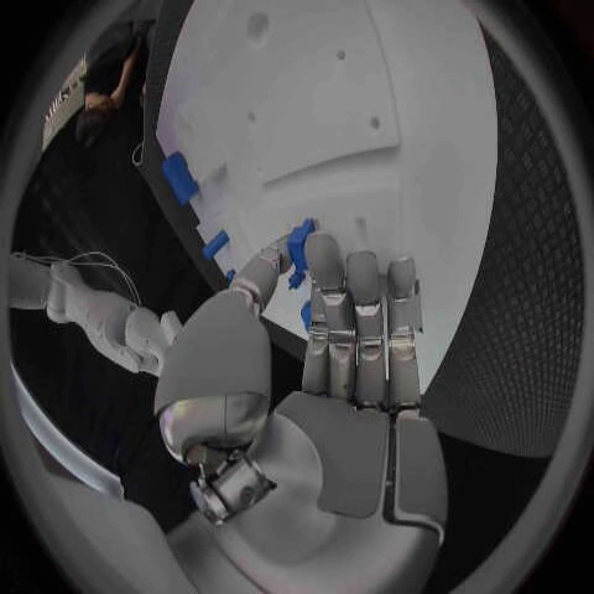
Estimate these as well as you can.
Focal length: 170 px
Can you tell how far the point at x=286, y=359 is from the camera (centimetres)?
106.5 centimetres

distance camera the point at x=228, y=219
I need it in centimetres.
18.7 centimetres

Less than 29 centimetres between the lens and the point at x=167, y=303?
no

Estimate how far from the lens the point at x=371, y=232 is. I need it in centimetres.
10.1 centimetres

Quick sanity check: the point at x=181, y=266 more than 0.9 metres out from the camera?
no

